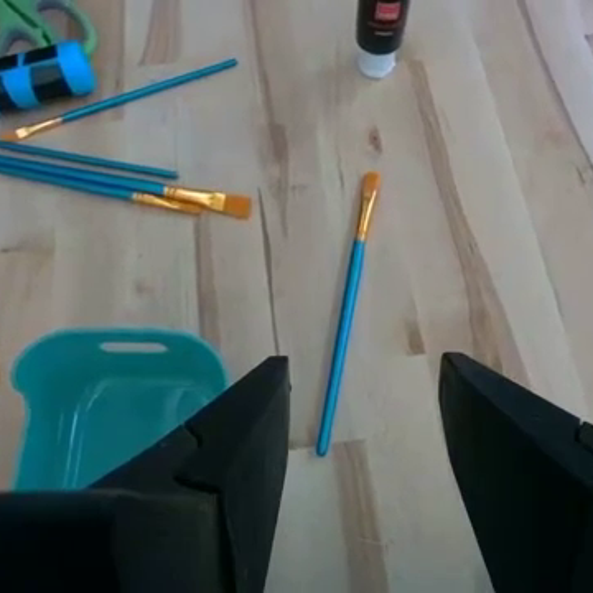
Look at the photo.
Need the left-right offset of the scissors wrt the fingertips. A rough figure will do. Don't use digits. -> Two hundred thirty-eight millimetres to the left
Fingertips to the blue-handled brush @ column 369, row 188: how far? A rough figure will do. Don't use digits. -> Two hundred sixty-four millimetres
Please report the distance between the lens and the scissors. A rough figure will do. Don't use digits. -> Three hundred ninety-eight millimetres
